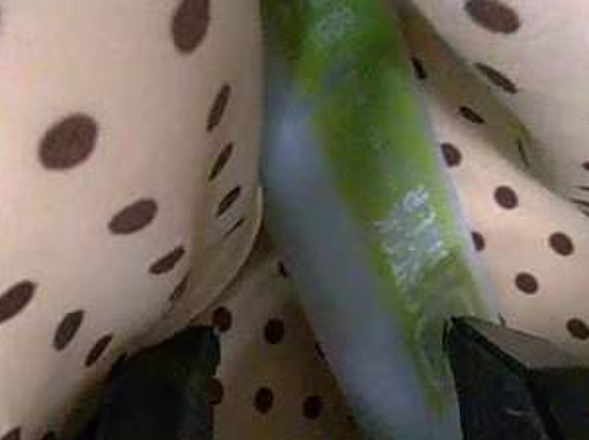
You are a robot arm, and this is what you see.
From the camera, how far is the spot at (486,184) in inches? Tell me briefly. Answer: About 4.8 inches.
From the camera, how far is the green marker located at (370,243) in inches? Tell me briefly. Answer: About 4.1 inches.
From the camera, how far is the spot at (83,270) in inches? Tell me briefly. Answer: About 2.7 inches.
From the camera, how far is the spot at (539,130) in inches? Tell me briefly. Answer: About 3.6 inches.
From the camera, how far is the spot at (314,439) in inches? Tell me briefly. Answer: About 4.8 inches.
